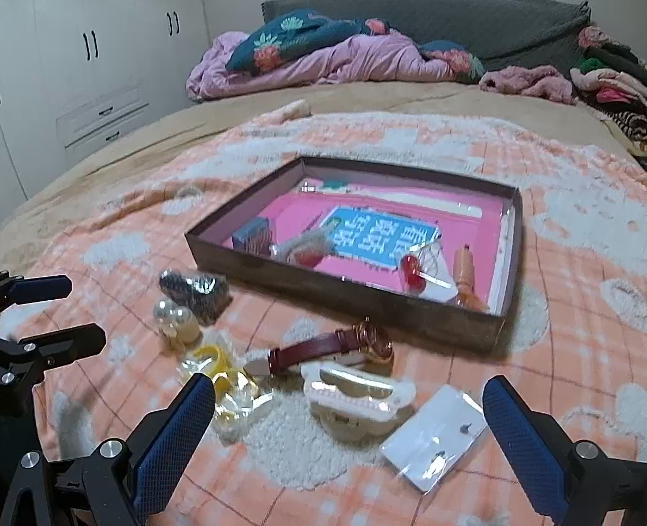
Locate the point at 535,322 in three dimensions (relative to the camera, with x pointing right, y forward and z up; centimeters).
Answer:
(16.8, 22.3, -4.5)

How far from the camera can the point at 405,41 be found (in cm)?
130.2

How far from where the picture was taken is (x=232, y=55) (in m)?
1.381

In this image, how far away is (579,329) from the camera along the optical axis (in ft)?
0.676

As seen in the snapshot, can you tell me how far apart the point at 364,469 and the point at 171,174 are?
64.0 centimetres

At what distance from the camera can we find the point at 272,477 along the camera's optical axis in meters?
0.171

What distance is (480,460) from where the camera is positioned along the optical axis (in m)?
0.157

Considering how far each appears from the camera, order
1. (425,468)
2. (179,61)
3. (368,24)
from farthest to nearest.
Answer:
(179,61) > (368,24) > (425,468)

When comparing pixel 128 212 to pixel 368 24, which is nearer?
pixel 128 212

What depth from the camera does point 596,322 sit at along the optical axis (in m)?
0.209

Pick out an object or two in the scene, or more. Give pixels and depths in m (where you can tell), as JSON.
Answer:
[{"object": "shallow brown box", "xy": [352, 291], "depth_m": 0.243}, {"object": "white earring card", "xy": [436, 438], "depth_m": 0.169}, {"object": "clear bag", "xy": [222, 370]}, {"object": "orange checked blanket", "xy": [597, 364], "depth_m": 0.178}, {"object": "red-strap watch", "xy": [330, 351], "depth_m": 0.210}]

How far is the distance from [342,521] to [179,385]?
15.9 cm

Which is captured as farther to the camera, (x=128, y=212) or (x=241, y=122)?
(x=241, y=122)

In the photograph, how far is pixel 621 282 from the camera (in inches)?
9.36

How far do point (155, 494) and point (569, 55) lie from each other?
2.227m

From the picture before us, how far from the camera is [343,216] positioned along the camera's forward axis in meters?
0.378

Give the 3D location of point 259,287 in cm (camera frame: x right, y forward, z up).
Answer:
(-5.9, 30.3, -2.2)

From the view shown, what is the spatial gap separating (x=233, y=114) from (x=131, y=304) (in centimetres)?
99.5
